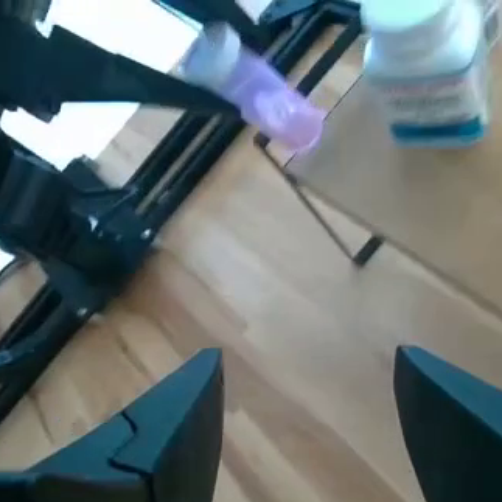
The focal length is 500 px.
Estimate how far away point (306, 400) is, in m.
0.41
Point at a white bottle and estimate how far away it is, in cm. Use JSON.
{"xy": [426, 45], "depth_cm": 20.4}
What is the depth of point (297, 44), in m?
0.55
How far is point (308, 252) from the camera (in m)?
0.46
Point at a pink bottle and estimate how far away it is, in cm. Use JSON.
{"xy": [223, 67], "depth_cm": 21.7}
